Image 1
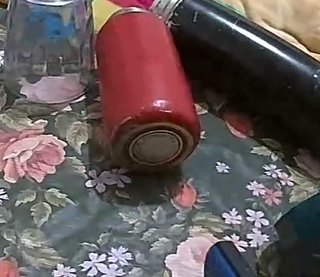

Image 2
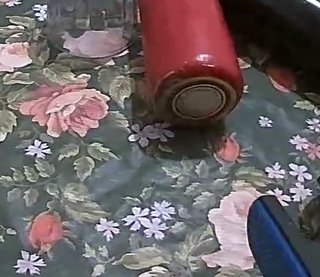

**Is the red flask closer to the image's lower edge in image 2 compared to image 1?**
no

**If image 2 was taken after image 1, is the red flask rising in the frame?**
yes

